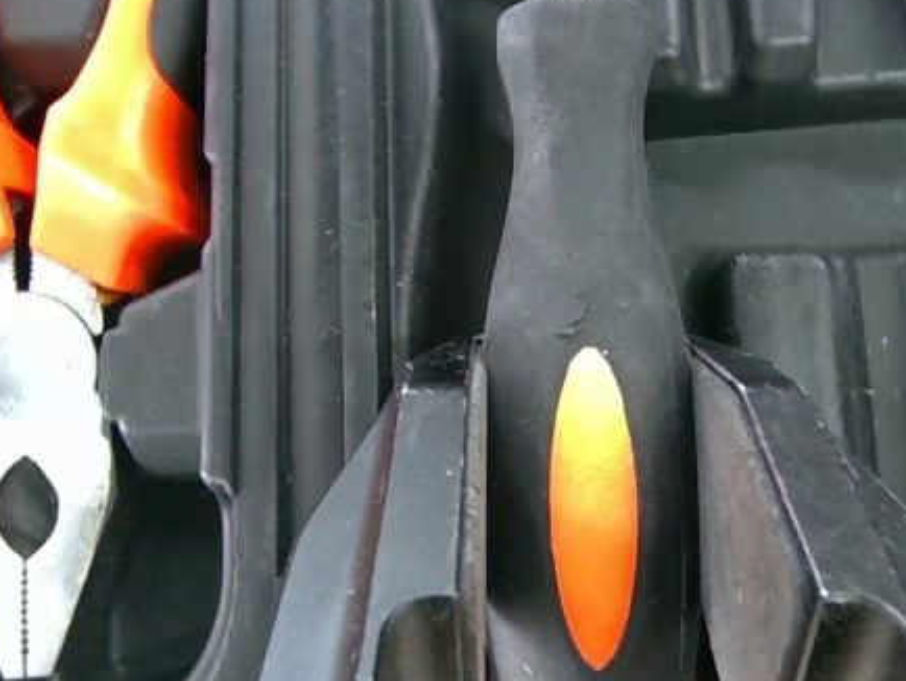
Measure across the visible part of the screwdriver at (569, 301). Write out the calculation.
Actual span ≈ 1.9 cm
Endpoints: (490, 303), (678, 299)
Span in pixels = sqrt((678 - 490)^2 + (303 - 299)^2) = 188 px
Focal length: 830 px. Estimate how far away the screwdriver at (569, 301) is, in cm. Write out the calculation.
Distance from the camera = focal length * actual span / span in pixels = 830 * 1.9 / 188 = 8.4 cm
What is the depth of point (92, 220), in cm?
9.9
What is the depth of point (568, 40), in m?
0.09
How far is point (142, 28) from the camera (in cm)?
10.2
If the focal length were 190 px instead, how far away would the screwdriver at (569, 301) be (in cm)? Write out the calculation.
Distance from the camera = focal length * actual span / span in pixels = 190 * 1.9 / 188 = 1.9 cm
